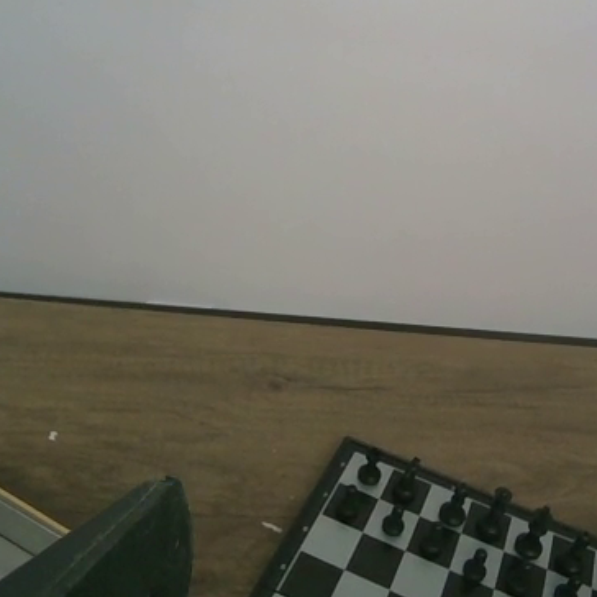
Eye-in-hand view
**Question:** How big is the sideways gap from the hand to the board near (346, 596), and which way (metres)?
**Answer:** 0.031 m to the left

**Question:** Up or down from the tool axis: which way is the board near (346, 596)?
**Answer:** down

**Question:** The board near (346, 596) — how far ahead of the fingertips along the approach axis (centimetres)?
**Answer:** 20.8 cm

